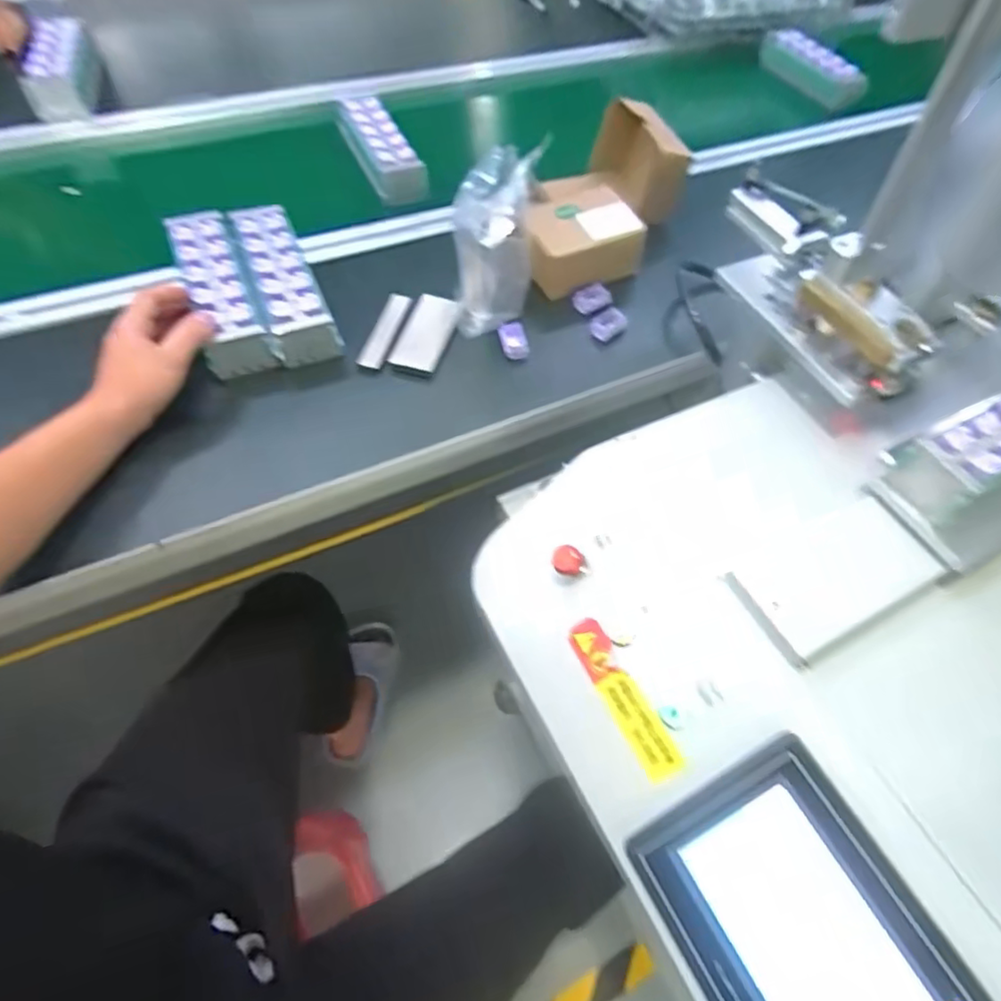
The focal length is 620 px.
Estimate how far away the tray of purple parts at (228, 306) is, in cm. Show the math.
Edges: (187, 214), (246, 375)
Physical size ≈ 16.4 cm
Size in the image = √((246 − 187)² + (375 − 214)²) = 171 px
Distance = focal length × physical size / size in the image = 620 × 16.4 / 171 = 59.5 cm
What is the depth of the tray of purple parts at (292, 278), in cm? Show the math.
Edges: (260, 207), (314, 364)
Physical size ≈ 16.8 cm
Size in the image = √((314 − 260)² + (364 − 207)²) = 166 px
Distance = focal length × physical size / size in the image = 620 × 16.8 / 166 = 62.7 cm
